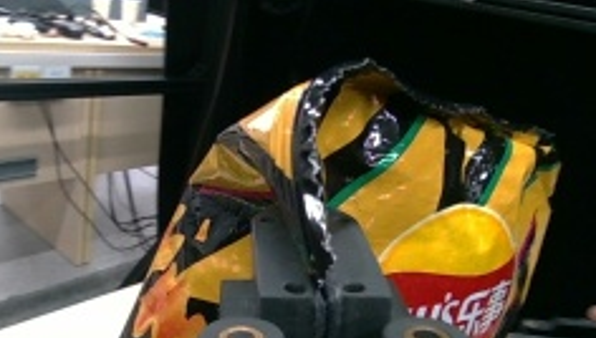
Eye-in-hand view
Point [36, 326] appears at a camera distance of 22 inches.
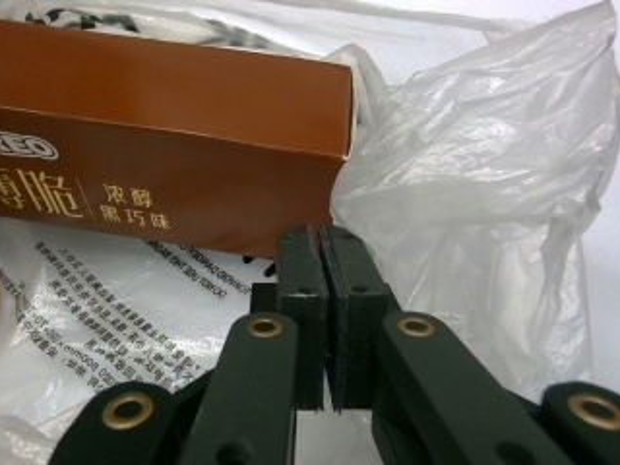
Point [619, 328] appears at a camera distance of 6 inches.
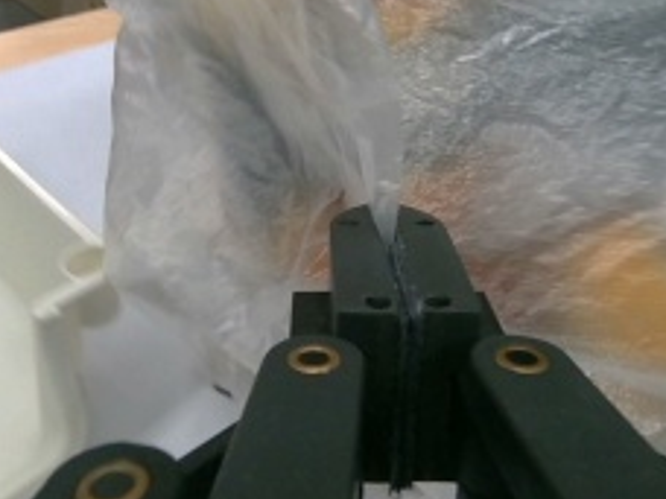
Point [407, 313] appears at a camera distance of 3 inches.
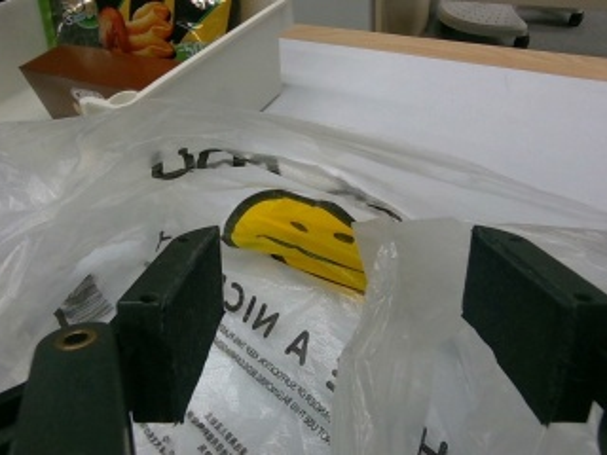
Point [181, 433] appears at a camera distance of 7 inches.
